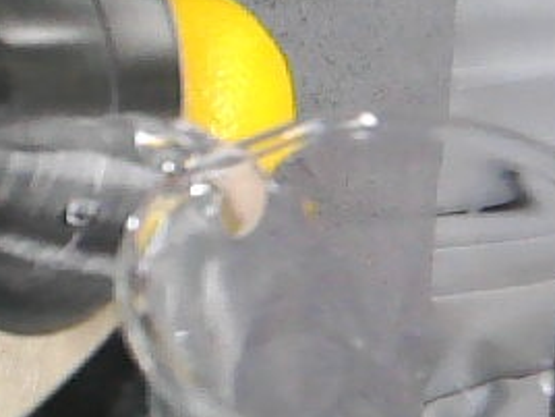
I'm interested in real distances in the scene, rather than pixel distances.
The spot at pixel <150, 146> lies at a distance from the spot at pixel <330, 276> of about 3.1 cm.
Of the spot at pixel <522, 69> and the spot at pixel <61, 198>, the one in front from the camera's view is the spot at pixel <61, 198>.
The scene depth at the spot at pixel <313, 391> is 12.9 cm.
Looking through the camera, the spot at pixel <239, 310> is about 11.4 cm away.
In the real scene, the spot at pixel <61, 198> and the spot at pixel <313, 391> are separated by 3.8 cm, point to point.
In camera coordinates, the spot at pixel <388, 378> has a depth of 13.2 cm.
